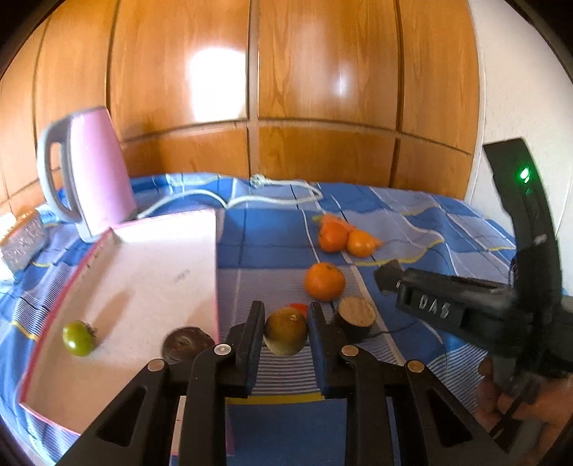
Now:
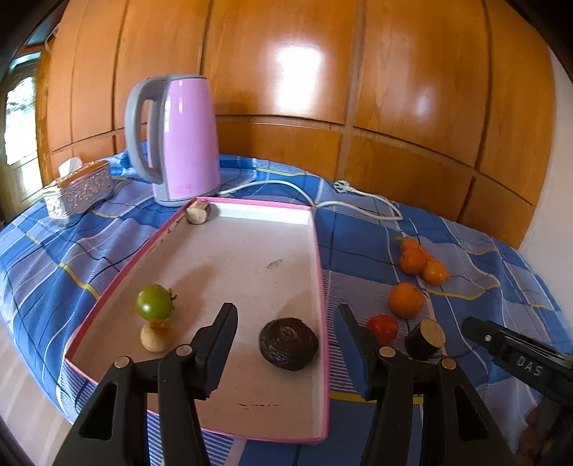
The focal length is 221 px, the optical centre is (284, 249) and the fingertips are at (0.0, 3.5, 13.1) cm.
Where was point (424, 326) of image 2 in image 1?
[343, 305]
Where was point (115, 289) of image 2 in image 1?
[49, 333]
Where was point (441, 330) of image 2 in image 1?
[369, 306]
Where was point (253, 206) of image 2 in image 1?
[160, 224]
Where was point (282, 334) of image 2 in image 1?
[177, 344]
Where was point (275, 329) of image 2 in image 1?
[171, 341]
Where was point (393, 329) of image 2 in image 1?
[302, 317]
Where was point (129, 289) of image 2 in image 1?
[62, 331]
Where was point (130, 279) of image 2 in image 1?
[59, 321]
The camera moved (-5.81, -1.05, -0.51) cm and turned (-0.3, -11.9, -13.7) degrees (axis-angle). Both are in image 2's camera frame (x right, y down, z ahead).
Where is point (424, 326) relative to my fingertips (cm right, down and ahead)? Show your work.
Same point in image 1: (343, 305)
Lens distortion: too large to triangulate
Estimated depth ≈ 16.3 cm
Right of the camera ≈ 12.8 cm
Down from the camera ≈ 7.0 cm
From the fingertips = (right, down, depth) - fingertips = (12.8, 7.0, 16.3) - (0.0, 3.5, 13.1) = (12.8, 3.5, 3.2) cm
If I closed now, would that point be between the fingertips? no
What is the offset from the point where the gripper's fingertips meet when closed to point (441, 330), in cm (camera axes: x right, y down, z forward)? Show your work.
Same point in image 1: (369, 306)
Lens distortion: too large to triangulate
Estimated depth ≈ 16.0 cm
Right of the camera ≈ 14.9 cm
Down from the camera ≈ 7.7 cm
From the fingertips = (right, down, depth) - fingertips = (14.9, 7.7, 16.0) - (0.0, 3.5, 13.1) = (14.9, 4.2, 2.9) cm
If I closed now, would that point be between the fingertips? no
